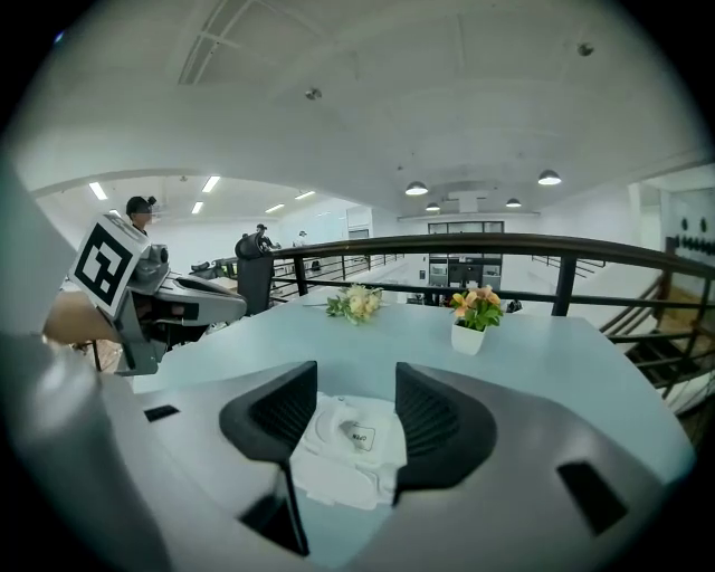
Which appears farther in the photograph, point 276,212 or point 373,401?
point 276,212

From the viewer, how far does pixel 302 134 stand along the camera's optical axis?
2.32m

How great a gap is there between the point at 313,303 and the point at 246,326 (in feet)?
0.94

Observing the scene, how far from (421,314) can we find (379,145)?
4.16 m

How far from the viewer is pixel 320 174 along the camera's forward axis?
3.07 m

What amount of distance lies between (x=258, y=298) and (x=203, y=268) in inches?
103.38

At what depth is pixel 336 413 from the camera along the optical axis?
0.17 metres

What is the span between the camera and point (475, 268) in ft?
19.47

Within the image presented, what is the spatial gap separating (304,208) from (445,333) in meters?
6.63

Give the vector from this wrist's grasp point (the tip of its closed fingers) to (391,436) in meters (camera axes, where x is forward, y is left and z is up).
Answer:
(0.039, -0.041, -0.114)

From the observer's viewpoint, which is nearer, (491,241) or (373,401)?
(373,401)

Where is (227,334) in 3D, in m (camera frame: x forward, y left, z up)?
(0.461, 0.437, -0.170)

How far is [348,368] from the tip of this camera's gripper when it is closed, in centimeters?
24.1

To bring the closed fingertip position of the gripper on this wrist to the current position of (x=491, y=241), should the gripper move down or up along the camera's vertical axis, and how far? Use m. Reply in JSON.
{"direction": "up", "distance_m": 0.200}

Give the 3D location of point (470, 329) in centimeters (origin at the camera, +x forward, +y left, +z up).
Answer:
(31.6, -23.6, -9.8)

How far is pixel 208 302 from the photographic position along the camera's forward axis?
0.455ft

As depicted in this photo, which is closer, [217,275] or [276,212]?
[217,275]

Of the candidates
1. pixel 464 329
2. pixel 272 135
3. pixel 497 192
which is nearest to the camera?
pixel 464 329

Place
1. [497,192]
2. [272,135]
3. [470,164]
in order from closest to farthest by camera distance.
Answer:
[272,135] < [470,164] < [497,192]

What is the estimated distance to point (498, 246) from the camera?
1.627 ft

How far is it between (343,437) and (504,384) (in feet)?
0.91

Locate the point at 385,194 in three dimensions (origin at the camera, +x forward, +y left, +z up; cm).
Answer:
(516.7, -85.8, 290.8)

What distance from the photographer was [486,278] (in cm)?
581.2

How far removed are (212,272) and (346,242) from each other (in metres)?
3.06

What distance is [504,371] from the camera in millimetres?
240

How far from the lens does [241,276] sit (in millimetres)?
1138

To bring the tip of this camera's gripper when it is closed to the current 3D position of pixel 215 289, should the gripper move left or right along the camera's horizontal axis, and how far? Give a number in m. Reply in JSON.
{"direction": "left", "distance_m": 0.164}
